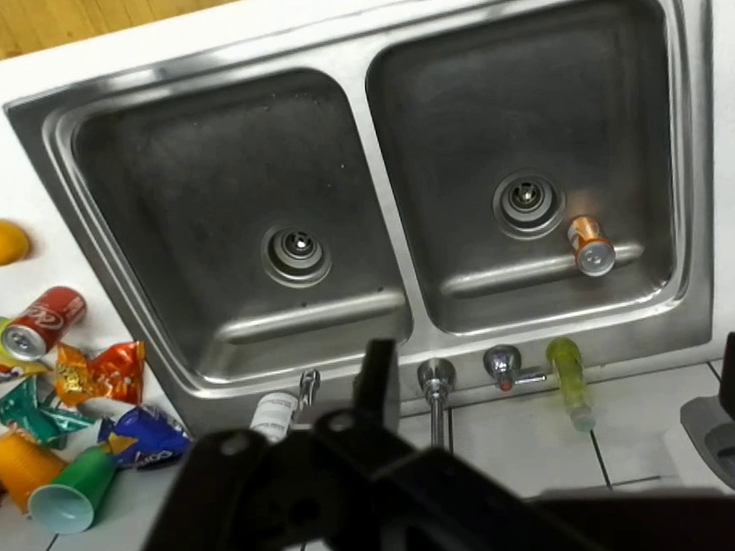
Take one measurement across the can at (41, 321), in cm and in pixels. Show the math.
True size ≈ 5.5 cm
Edge pixels: (28, 308), (59, 339)
Size in the image = √((59 − 28)² + (339 − 308)²) = 44 px
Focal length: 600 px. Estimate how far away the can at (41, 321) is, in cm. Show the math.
Distance from the camera = focal length × true size ÷ size in the image = 600 × 5.5 ÷ 44 = 75.0 cm
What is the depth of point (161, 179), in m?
0.889
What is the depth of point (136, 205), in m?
0.864
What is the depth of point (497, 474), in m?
0.826
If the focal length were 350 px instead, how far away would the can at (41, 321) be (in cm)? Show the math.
Distance from the camera = focal length × true size ÷ size in the image = 350 × 5.5 ÷ 44 = 43.8 cm
